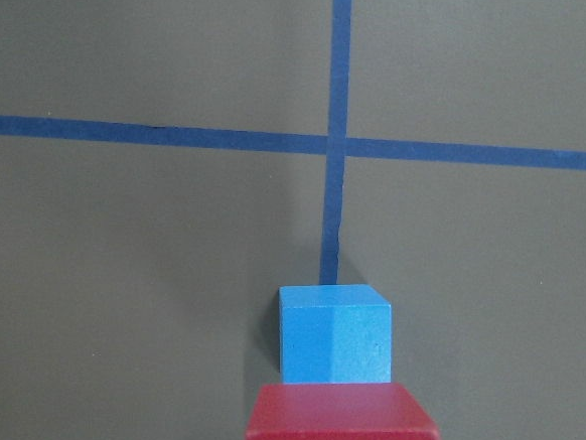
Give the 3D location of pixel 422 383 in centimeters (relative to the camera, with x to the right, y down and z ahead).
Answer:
(7.2, 9.1, 25.7)

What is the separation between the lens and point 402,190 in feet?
0.817

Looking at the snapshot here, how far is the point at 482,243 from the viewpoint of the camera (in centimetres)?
25.3

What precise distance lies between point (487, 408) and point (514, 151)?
0.472ft

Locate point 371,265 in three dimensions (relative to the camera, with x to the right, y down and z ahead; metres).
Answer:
(0.042, 0.024, 0.251)

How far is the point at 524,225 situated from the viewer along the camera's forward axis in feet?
0.831

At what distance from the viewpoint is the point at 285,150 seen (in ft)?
0.803

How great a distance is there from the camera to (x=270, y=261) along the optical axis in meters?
0.248

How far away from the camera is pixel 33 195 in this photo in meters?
0.241

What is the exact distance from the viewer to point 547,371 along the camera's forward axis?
0.260 meters

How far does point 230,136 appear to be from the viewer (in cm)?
24.3

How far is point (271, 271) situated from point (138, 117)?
0.342 ft

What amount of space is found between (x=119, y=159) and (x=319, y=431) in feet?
0.576

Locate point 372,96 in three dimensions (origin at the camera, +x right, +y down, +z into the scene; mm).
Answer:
(41, -65, 245)

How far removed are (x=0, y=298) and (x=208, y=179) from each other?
12.4 cm

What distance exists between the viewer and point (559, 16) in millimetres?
247

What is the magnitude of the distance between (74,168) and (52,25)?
0.071 metres

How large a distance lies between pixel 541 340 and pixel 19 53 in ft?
1.032
